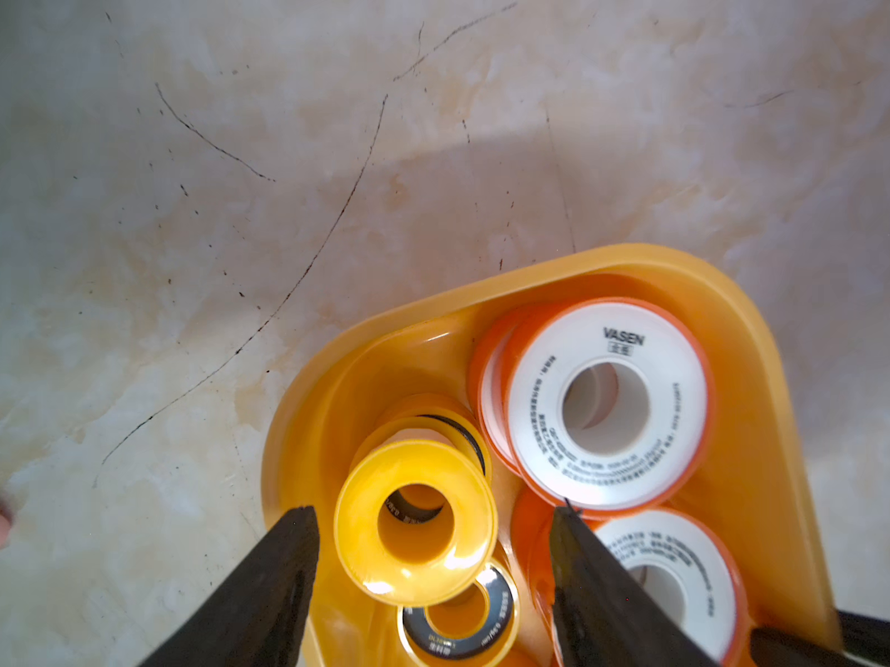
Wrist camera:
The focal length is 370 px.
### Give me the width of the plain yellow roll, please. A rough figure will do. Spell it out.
six centimetres

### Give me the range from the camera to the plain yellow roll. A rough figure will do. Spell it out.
thirteen centimetres

